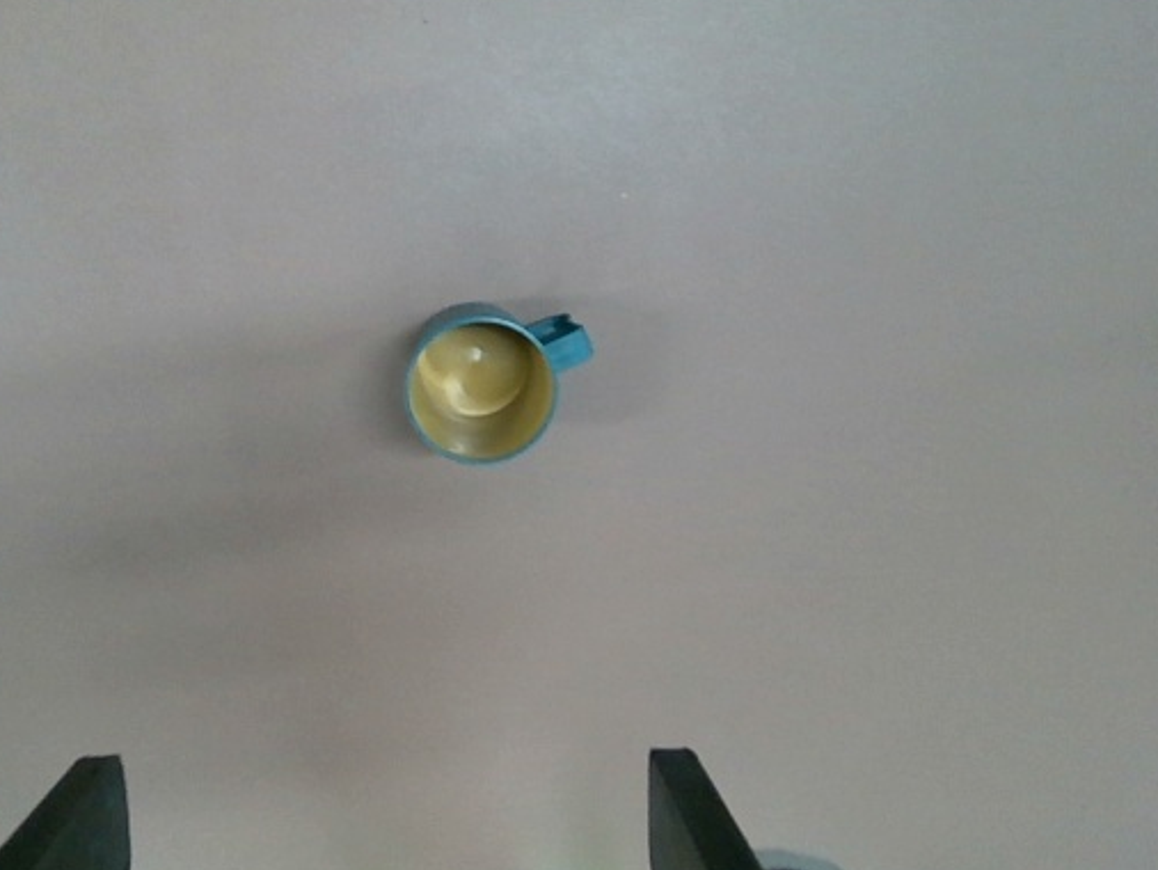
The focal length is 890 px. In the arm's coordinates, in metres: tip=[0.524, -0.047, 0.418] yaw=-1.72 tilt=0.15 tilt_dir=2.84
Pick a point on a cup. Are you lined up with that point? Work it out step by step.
Cup: pixel (484, 372)
Going straight down, the gripper lands at: (438, 370)
Offset right in the image ≈ 0.029 m
Offset up in the image ≈ -0.001 m
Image right, in the arm's axes = (cos(yaw), sin(yaw)) = (cos(-1.72), sin(-1.72)) = (-0.149, -0.989)
Image up, in the arm's axes = (-sin(yaw), cos(yaw)) = (0.989, -0.149)
Move = offset right · image right + offset up · image up = 0.029 · (-0.149, -0.989) + (-0.001) · (0.989, -0.149) = (-0.005, -0.029) m
Target = tip + move = (0.524, -0.047) + (-0.005, -0.029) = (0.519, -0.076) m
Length of the move = √((-0.005)² + (-0.029)²) = 0.029 m
Lined up (within 0.02 m)? 0.029 ≥ 0.02, so no
